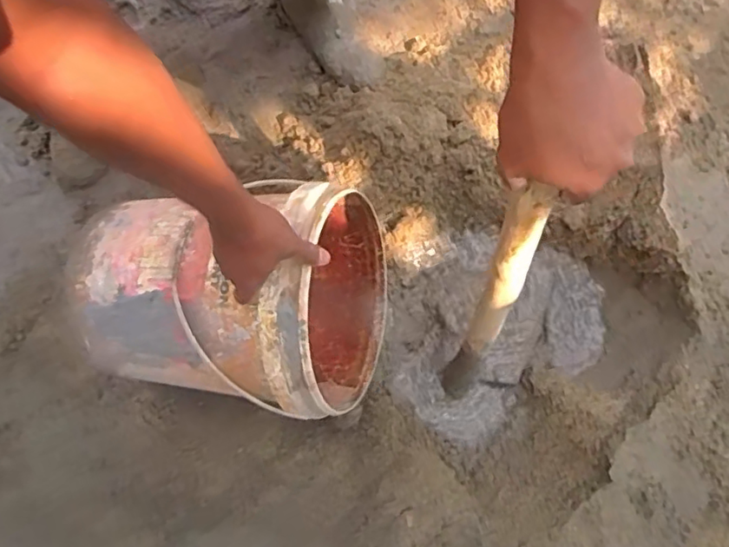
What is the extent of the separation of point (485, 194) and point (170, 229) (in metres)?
0.505

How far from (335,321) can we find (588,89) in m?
0.618

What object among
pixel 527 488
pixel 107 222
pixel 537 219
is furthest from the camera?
pixel 527 488

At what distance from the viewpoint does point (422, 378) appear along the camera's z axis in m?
1.002

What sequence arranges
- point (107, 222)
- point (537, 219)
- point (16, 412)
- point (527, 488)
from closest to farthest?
point (537, 219) → point (107, 222) → point (527, 488) → point (16, 412)

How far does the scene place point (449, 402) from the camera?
1.000 m

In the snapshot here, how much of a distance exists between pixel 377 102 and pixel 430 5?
29.5cm

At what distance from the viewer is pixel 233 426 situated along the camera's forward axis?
0.919 m

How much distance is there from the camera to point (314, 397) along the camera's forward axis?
715 mm

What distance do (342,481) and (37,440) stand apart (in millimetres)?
521

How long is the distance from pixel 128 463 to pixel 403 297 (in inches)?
19.71

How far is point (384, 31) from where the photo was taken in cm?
114.3

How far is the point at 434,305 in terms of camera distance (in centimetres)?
103.1

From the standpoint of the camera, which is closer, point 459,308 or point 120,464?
point 120,464

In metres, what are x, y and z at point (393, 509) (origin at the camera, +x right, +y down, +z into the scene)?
(0.040, 0.322, 0.814)

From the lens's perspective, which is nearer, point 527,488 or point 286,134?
point 527,488

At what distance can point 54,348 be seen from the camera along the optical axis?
1023mm

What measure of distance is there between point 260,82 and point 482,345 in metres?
0.684

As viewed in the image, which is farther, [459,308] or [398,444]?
[459,308]

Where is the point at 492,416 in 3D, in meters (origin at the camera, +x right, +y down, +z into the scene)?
(0.213, 0.238, 0.992)

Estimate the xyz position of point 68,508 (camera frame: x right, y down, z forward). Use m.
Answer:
(-0.465, 0.368, 0.934)

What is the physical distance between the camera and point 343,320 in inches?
36.62

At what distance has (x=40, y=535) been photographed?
2.987ft
